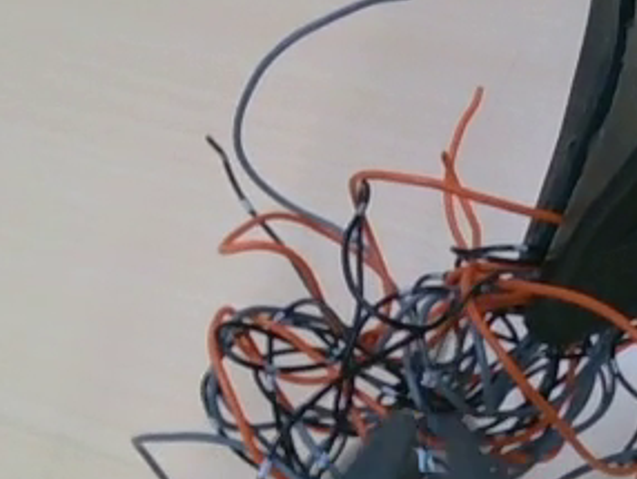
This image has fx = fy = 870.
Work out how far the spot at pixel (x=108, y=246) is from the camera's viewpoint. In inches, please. Approximately 15.3 in.
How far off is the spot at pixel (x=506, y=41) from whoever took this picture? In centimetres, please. 36.3 cm from the camera.
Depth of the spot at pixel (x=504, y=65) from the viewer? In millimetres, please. The depth is 359 mm.
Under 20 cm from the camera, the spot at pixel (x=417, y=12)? Nope
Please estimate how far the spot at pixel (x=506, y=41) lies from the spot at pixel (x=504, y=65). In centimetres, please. Best guess: 1.2 cm.
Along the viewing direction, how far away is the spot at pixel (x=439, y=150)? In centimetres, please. Its depth is about 35.2 cm.
